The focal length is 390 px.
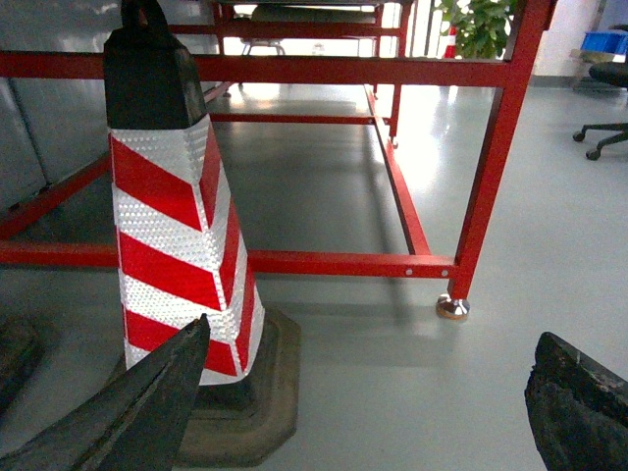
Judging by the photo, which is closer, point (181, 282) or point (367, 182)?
point (181, 282)

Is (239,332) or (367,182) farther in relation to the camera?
(367,182)

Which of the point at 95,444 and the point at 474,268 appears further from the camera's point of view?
the point at 474,268

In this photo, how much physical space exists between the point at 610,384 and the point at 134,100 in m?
0.52

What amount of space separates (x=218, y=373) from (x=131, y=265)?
0.22 metres

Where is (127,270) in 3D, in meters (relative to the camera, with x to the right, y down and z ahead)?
(-0.272, 0.037, 0.549)

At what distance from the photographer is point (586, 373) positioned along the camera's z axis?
79 millimetres

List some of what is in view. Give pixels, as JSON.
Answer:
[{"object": "office chair", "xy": [611, 74]}, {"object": "potted plant", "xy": [481, 24]}]

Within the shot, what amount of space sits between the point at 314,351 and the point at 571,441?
78.5 centimetres

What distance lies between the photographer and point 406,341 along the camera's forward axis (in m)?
0.87

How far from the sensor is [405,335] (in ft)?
2.90

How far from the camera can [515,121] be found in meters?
0.69

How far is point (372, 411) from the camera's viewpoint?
71.9 centimetres

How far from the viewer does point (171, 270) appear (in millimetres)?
551

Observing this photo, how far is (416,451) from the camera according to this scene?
65.9cm

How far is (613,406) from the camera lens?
0.237 feet

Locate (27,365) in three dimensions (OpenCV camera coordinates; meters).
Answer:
(-0.565, 0.235, 0.753)

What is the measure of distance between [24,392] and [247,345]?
451 millimetres
